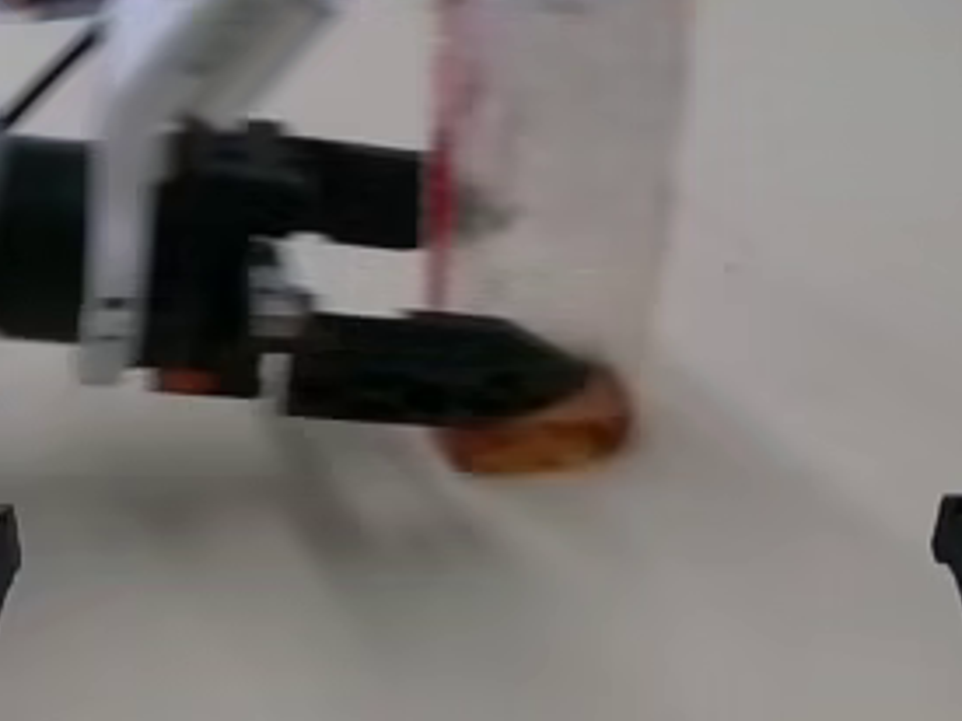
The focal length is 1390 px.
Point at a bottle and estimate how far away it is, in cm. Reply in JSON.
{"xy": [564, 5], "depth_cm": 30.3}
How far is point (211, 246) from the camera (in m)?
0.321
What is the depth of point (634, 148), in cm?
32.6
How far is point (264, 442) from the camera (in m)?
0.378
